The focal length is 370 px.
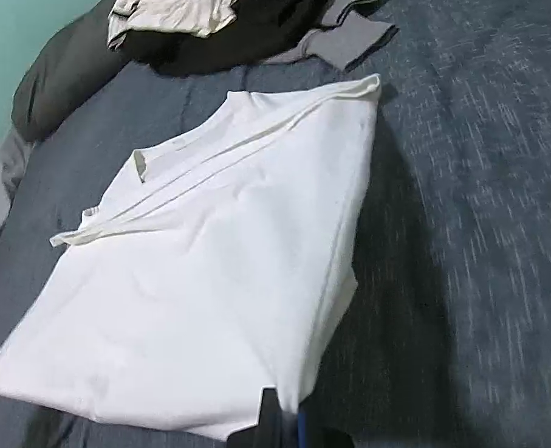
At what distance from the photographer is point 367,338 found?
206 mm

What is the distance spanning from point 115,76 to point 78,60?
0.126 meters

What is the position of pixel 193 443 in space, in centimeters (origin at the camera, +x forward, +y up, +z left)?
(24.3, -16.1, 6.4)

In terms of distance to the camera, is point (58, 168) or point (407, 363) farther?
point (58, 168)

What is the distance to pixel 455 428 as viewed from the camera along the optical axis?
0.499 ft

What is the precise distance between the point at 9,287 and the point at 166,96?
559 mm

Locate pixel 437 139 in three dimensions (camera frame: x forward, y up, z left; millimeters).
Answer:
(245, 64, -111)

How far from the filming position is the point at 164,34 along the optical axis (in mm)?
596

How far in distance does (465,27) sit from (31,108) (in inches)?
45.51

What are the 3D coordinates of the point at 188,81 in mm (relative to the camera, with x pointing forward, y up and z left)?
(549, 226, 133)

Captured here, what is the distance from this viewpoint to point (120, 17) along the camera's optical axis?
70.2 cm

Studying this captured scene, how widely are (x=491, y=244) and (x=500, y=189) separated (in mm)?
38

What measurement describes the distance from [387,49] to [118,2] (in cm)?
68.1

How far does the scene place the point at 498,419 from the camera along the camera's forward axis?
0.464 feet

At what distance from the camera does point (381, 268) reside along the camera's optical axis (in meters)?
0.223

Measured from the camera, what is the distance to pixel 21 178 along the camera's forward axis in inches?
44.00

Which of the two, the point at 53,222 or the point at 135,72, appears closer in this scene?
the point at 53,222

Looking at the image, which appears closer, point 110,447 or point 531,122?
point 531,122

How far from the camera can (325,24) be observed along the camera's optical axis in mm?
387

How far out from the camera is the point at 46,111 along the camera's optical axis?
3.131ft

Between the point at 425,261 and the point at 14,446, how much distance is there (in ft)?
2.086

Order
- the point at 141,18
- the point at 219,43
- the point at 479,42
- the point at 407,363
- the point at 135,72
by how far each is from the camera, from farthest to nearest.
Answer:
the point at 135,72, the point at 141,18, the point at 219,43, the point at 479,42, the point at 407,363

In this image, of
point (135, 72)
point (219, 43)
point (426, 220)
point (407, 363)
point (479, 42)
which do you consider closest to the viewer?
point (407, 363)
